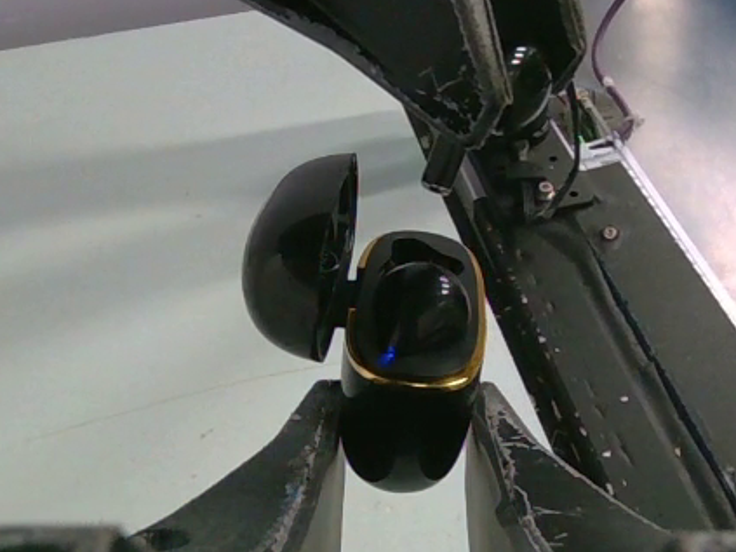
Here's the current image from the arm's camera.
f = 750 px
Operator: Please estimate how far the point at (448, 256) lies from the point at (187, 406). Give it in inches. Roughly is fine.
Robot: 14
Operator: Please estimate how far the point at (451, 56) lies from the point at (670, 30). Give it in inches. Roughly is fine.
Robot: 25
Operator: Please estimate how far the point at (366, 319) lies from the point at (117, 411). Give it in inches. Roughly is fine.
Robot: 14
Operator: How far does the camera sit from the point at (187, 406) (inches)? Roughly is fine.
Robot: 17
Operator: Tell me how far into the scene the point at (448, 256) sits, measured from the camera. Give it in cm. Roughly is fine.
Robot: 13
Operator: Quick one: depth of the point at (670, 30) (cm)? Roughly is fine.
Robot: 67
